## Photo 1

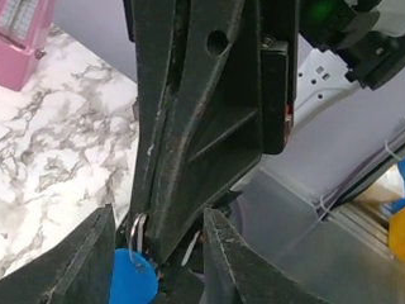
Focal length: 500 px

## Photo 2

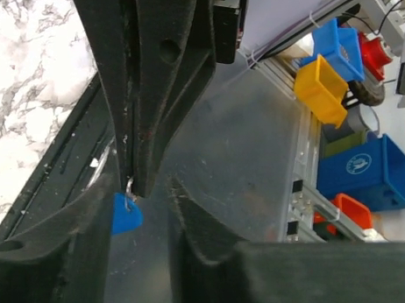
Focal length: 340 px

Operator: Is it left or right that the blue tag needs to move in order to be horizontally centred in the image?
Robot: Right.
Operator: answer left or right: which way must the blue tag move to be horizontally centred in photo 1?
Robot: Right.
